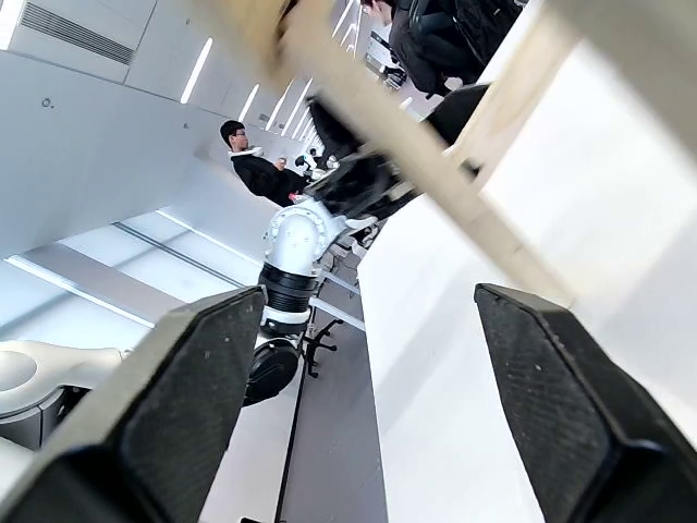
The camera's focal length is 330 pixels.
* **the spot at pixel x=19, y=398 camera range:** 226 millimeters
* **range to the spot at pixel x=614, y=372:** 57 millimeters
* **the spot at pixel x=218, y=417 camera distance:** 73 millimeters
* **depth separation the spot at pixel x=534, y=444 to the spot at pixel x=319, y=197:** 232 millimeters
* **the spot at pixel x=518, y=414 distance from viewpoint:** 78 millimeters
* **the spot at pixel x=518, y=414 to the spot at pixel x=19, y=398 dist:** 315 millimeters
